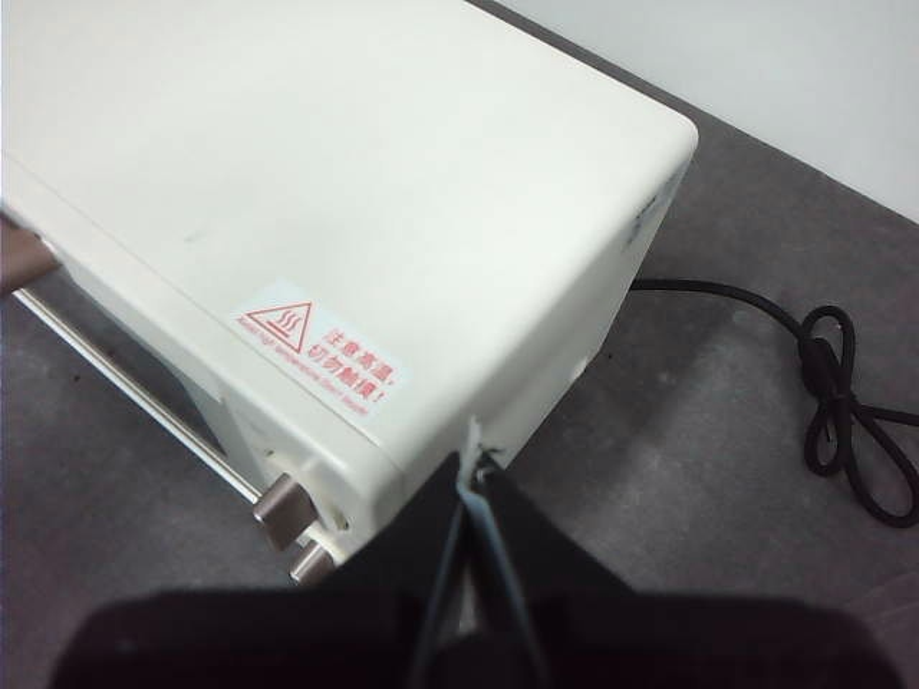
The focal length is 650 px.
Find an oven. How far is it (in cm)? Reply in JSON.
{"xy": [287, 174], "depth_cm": 22.5}
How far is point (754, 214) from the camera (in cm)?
53.3
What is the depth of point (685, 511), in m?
0.39
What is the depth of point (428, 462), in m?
0.19
